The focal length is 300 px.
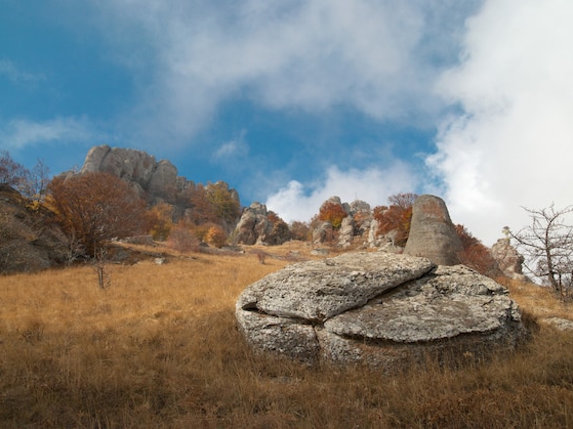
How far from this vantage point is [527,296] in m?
11.4

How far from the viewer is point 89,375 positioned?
4889mm

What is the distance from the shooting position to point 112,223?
23181 mm

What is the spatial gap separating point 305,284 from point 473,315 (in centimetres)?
344

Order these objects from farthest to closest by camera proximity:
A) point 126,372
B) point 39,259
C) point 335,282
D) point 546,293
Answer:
point 39,259 > point 546,293 > point 335,282 > point 126,372

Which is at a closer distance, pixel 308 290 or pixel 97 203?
pixel 308 290

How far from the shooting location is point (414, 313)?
20.0 feet

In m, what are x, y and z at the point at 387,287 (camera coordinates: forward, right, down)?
(6.86, 2.31, 1.66)

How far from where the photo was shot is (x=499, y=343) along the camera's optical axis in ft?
19.2

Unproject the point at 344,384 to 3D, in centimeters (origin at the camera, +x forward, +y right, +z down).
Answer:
(490, 95, 275)

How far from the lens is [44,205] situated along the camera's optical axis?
2224 centimetres

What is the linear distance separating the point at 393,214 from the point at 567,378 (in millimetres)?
30371

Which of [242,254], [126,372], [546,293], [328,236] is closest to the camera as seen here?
[126,372]

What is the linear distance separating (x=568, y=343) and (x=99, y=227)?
25.9 m

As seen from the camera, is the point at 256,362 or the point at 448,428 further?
the point at 256,362

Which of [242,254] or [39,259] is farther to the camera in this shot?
[242,254]

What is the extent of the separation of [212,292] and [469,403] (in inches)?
359

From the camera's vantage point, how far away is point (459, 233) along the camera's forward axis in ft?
80.9

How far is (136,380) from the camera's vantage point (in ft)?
15.8

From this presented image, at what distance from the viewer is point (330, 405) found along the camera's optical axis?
13.4ft

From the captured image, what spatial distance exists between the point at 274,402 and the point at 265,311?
2.60 m

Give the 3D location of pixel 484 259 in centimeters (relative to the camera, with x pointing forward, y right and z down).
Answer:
(1638, 1078, 248)

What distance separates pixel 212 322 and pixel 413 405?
5221 mm
